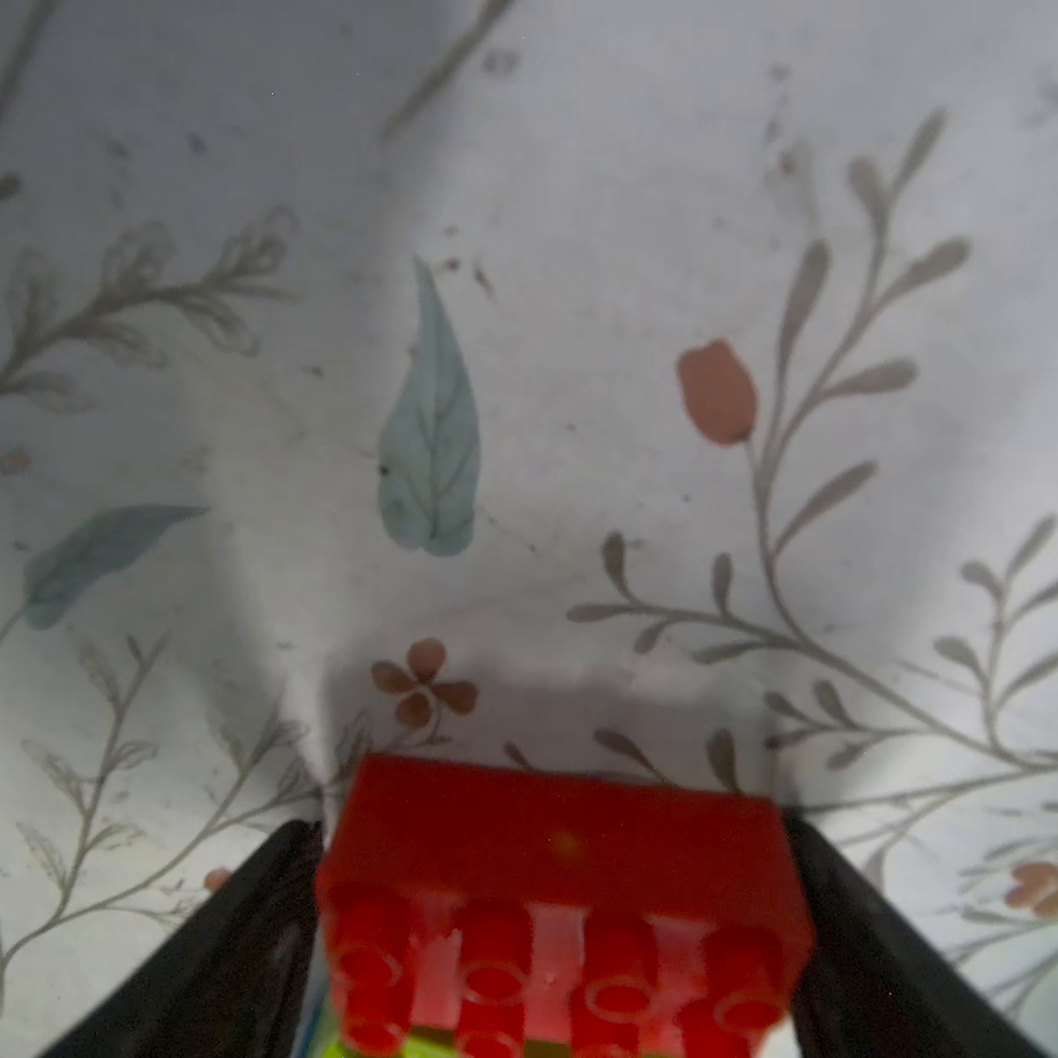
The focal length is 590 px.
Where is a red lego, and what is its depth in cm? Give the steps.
Location: (558, 909)
Endpoints: (319, 904), (808, 913)
Span in the image = √((808 - 319)² + (913 - 904)²) = 489 px
True span ≈ 6.3 cm
Depth = focal length × true span / span in the image = 590 × 6.3 / 489 = 7.6 cm
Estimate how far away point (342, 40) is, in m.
0.053
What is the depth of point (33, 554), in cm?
8.0
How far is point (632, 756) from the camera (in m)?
0.090
